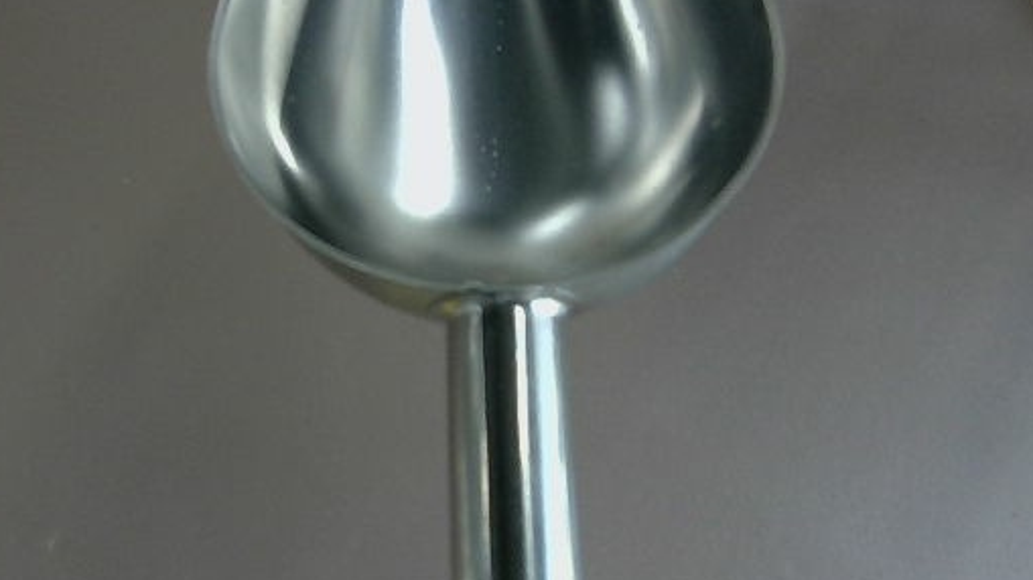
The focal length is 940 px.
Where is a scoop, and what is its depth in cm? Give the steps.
Location: (498, 51)
Endpoints: (264, 202), (721, 202)
Apparent size = 721 - 264 = 457 px
Actual size ~ 7.5 cm
Distance from the camera = focal length * actual size / apparent size = 940 * 7.5 / 457 = 15.4 cm
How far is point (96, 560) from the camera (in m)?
0.340
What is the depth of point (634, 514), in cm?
34.6
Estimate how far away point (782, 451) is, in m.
0.351
